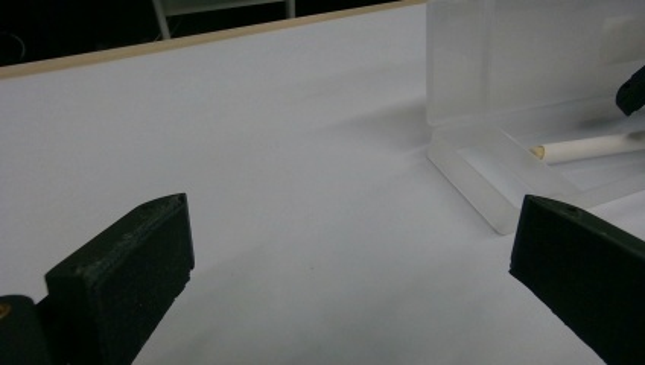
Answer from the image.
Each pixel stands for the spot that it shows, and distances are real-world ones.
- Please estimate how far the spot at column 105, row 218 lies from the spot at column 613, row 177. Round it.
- About 30 centimeters, straight-line.
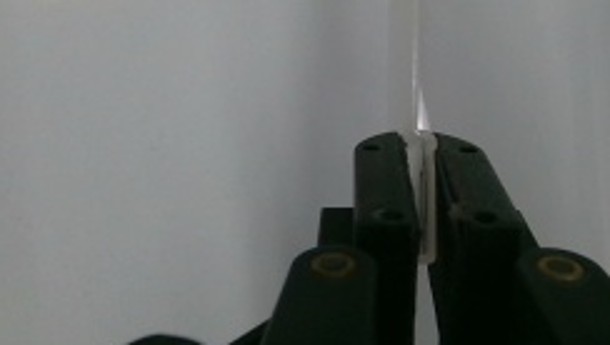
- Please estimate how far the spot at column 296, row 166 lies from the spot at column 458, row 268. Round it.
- About 7 centimeters, straight-line.
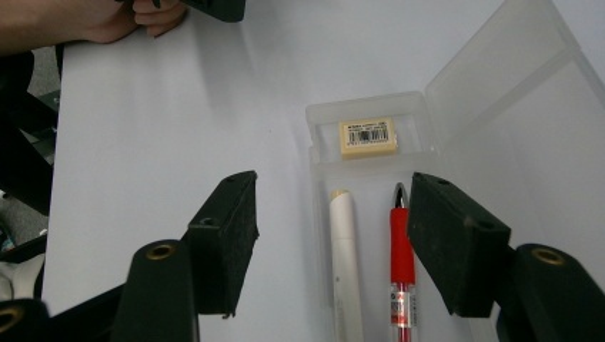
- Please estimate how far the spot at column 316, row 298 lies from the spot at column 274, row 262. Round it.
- About 3 centimeters, straight-line.
